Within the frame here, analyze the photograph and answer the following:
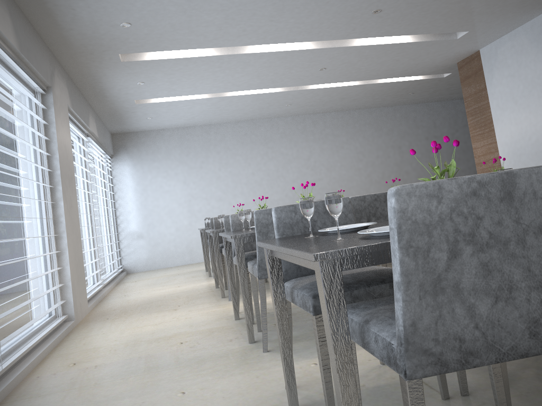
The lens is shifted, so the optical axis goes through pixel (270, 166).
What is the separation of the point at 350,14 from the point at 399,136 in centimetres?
541

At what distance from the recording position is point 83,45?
14.2 feet

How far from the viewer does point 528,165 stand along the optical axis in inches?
225

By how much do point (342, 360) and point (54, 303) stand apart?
354 centimetres

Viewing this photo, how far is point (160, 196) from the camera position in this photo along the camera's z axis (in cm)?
845

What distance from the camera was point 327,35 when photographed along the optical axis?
4.99 m

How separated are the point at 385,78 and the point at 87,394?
20.0 ft

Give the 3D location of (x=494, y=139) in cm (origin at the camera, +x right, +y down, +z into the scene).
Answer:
(300, -35, 627)

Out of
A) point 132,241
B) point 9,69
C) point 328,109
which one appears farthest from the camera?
point 328,109

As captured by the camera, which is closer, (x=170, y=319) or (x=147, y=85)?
(x=170, y=319)

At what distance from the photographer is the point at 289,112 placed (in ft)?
28.5

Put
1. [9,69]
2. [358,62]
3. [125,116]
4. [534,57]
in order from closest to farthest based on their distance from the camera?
[9,69] < [534,57] < [358,62] < [125,116]

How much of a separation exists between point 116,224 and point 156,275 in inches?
61.3

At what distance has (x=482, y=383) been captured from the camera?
5.73 ft

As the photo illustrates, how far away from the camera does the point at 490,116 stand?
629 centimetres

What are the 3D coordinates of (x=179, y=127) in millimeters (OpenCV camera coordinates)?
(-1694, -722, 8634)

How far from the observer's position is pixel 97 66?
4926 mm

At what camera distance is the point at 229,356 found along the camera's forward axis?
2.52 metres

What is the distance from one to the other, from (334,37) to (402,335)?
4.52m

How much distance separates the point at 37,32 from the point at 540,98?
5308mm

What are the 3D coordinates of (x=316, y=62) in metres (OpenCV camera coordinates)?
(0.58, -1.30, 5.88)

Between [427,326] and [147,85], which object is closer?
[427,326]
